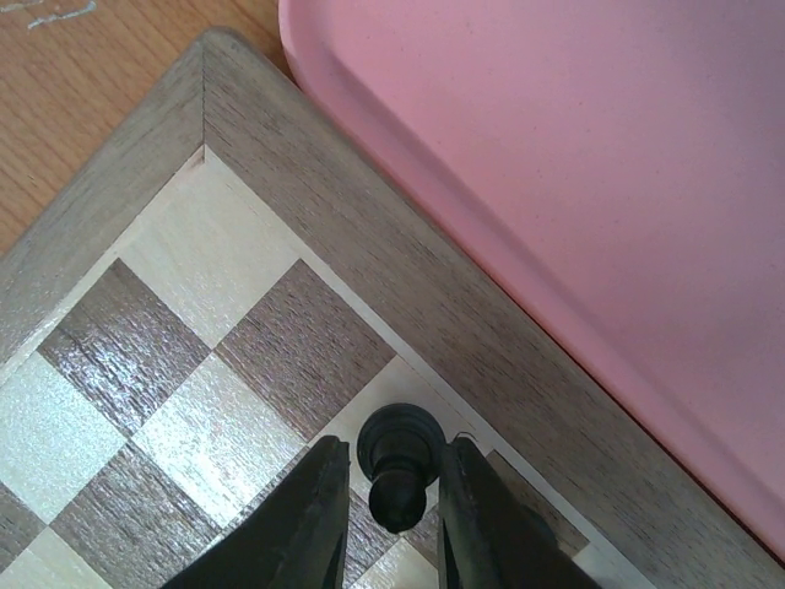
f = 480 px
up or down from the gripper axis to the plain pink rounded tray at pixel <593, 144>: Up.
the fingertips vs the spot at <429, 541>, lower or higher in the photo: Higher.
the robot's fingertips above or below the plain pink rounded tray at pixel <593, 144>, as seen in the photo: Below.
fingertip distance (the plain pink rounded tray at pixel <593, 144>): 9 cm.
